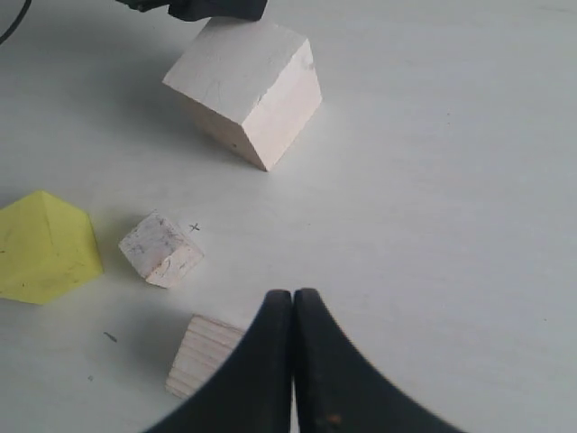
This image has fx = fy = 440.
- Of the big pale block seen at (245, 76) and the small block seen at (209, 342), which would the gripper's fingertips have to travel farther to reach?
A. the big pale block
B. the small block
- A
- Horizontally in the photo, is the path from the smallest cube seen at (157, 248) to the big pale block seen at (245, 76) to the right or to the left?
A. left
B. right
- B
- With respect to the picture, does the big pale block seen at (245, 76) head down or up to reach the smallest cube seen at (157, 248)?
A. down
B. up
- A
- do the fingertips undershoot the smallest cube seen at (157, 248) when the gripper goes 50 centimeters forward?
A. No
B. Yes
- A
